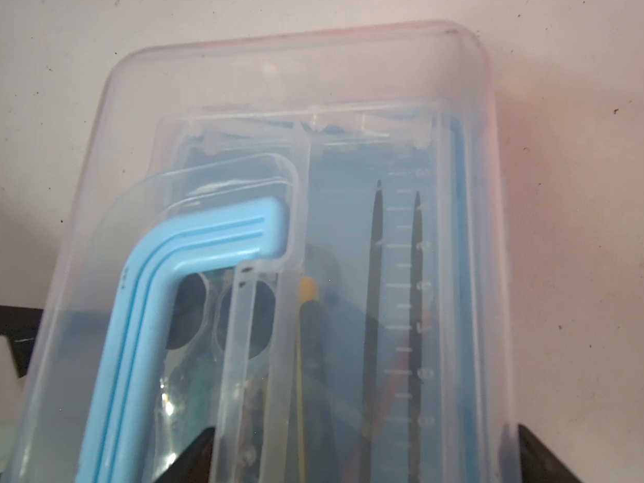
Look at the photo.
(1) Give the depth of the spot at pixel (35,216) relative to the camera. (in inches)
Solution: That's 11.9 inches.
(2) Give the depth of the spot at pixel (629,11) relative to the camera. (in inches)
Solution: That's 8.9 inches.
(3) Give the depth of the spot at pixel (464,21) relative to the camera. (in inches)
Solution: That's 10.1 inches.
(4) Give the depth of the spot at pixel (229,36) relative to the camera. (in inches)
Solution: That's 12.1 inches.
